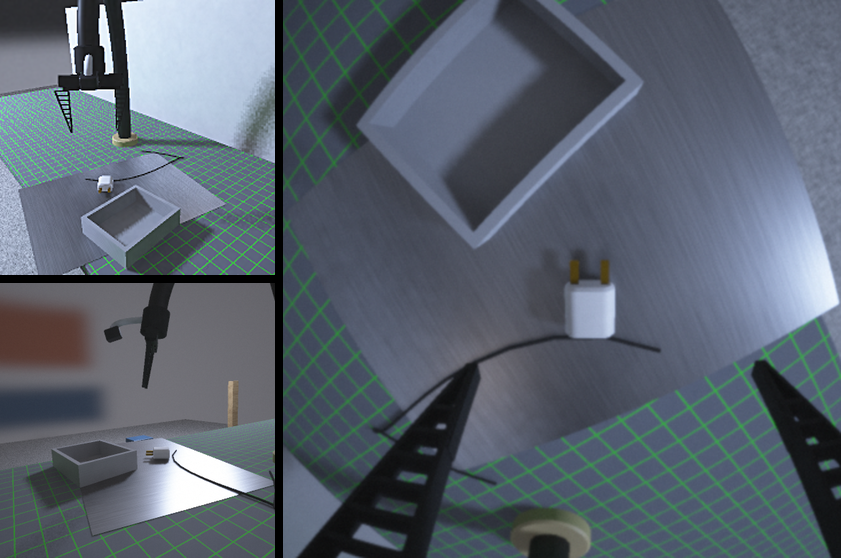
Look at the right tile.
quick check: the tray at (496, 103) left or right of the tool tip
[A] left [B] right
[A] left
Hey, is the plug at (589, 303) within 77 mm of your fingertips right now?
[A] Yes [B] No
[B] No
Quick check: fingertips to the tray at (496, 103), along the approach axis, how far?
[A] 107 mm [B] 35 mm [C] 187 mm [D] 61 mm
[C] 187 mm
